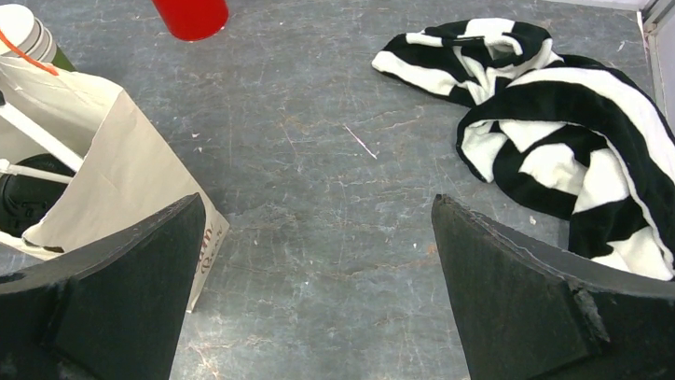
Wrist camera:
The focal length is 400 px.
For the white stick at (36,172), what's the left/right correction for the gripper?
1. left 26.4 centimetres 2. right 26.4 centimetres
1.
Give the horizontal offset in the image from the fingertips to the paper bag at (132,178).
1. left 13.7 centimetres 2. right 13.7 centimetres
1.
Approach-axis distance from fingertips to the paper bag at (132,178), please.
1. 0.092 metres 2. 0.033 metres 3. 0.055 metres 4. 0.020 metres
1.
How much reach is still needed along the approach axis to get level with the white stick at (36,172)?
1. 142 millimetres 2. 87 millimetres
1.
